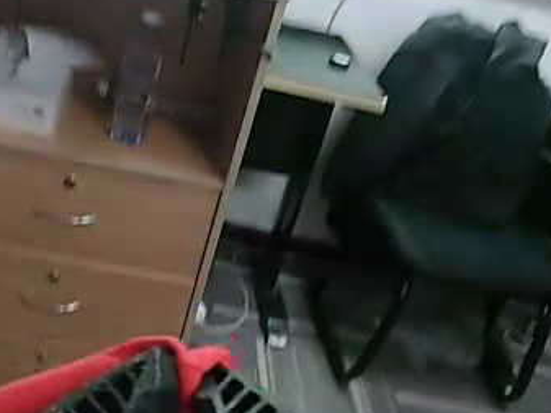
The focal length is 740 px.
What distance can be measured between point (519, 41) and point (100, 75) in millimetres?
1169

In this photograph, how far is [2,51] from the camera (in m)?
1.375

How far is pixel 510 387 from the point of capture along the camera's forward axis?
6.578 feet

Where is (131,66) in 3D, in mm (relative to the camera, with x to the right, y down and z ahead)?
(-274, -267, 1411)

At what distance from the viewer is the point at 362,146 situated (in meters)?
2.108

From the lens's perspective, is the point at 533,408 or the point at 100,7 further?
the point at 533,408

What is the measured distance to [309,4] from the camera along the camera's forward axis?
217.4cm

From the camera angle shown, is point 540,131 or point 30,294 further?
point 540,131

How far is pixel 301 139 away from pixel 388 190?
0.929ft

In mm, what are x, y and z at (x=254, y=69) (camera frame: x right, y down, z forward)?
(-37, -233, 1276)

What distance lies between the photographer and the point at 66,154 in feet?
4.281

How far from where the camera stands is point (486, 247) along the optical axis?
6.285 ft

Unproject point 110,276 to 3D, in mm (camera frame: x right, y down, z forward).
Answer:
(-324, 137, 1424)

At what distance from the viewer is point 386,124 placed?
2.079 m

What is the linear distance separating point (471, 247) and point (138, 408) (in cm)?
185.1

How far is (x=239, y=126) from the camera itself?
4.338 ft

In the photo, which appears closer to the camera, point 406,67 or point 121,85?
point 121,85

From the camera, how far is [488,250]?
6.226 feet

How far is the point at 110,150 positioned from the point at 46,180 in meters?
0.129

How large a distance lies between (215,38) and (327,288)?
1017 millimetres

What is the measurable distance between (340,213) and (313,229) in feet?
0.605
